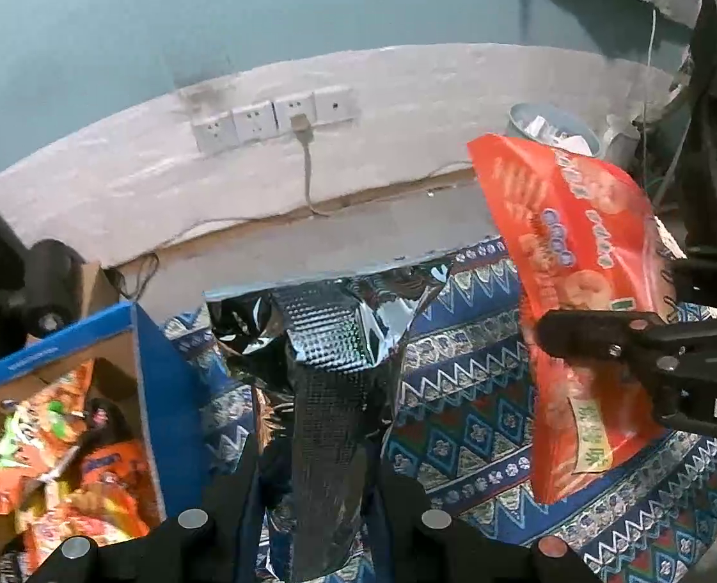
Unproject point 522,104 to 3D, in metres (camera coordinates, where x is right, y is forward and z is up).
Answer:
(0.415, 0.839, 0.471)

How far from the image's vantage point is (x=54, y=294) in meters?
0.628

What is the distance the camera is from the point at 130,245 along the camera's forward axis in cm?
84.5

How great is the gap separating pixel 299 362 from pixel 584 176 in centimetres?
13.2

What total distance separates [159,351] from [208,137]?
625mm

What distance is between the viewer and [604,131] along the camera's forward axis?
89.7cm

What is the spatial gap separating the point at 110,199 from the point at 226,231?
304 millimetres

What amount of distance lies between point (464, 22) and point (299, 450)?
0.922m

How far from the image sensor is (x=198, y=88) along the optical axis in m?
0.643

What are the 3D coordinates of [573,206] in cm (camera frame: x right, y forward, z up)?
(8.2, 13.1, 3.4)

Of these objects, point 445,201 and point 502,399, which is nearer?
point 502,399

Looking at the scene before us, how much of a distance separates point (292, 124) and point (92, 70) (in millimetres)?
432

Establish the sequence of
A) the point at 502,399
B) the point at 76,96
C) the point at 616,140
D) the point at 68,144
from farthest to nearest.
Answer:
the point at 616,140
the point at 68,144
the point at 76,96
the point at 502,399

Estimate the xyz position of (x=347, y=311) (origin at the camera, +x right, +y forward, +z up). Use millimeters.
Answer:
(-2, 79, -4)

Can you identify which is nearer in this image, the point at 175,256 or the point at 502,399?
the point at 502,399

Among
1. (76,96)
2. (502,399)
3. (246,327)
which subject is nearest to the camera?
(246,327)

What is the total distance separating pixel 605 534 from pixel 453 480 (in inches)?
6.08

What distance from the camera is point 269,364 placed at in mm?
75

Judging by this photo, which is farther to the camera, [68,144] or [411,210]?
[411,210]

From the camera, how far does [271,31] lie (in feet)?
2.002

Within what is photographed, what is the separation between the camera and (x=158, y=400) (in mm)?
220

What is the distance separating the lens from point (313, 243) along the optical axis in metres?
0.933

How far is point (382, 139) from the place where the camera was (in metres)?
0.891
